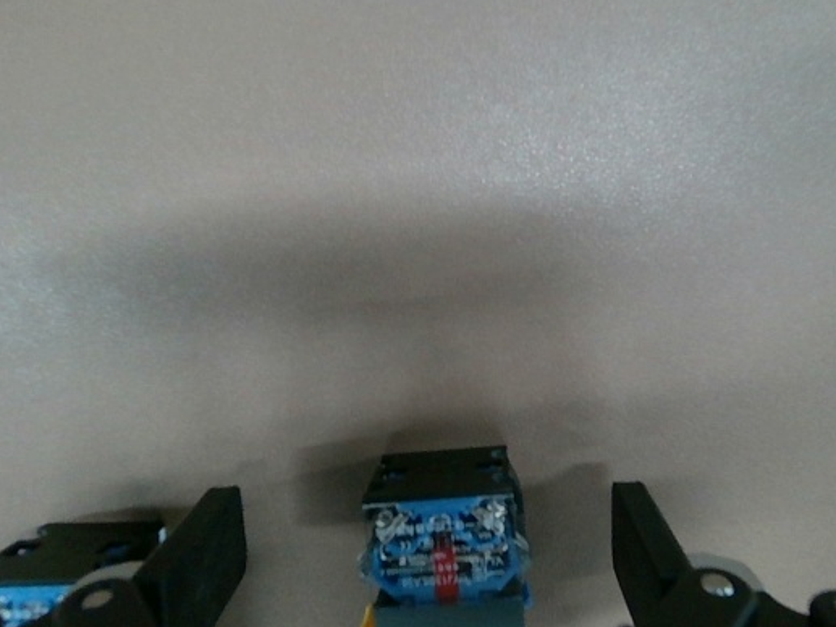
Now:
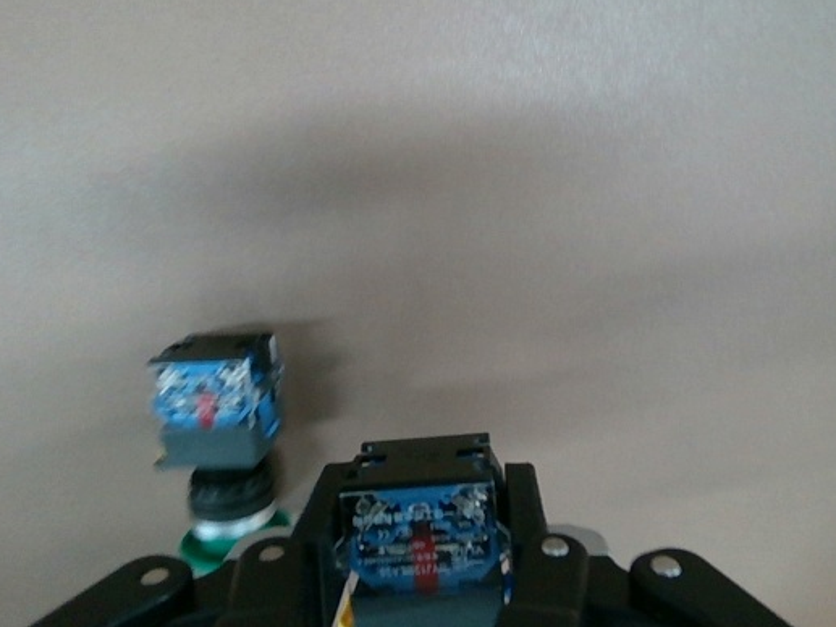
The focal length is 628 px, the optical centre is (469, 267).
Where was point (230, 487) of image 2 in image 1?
out of view
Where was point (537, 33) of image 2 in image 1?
[533, 126]
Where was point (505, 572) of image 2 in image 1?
moved
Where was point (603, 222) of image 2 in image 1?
[623, 376]
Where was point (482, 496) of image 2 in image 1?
moved
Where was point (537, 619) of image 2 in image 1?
on the gripper
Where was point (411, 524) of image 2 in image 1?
moved
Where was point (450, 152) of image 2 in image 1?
[415, 280]
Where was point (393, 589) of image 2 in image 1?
moved
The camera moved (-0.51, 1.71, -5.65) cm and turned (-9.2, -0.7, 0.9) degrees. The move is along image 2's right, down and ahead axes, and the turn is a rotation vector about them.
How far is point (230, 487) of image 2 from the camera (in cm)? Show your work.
In image 1: out of view, so can't triangulate
Estimated depth ≈ 21.8 cm
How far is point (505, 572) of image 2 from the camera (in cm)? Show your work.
In image 1: it moved, so can't triangulate
Estimated depth ≈ 14.0 cm
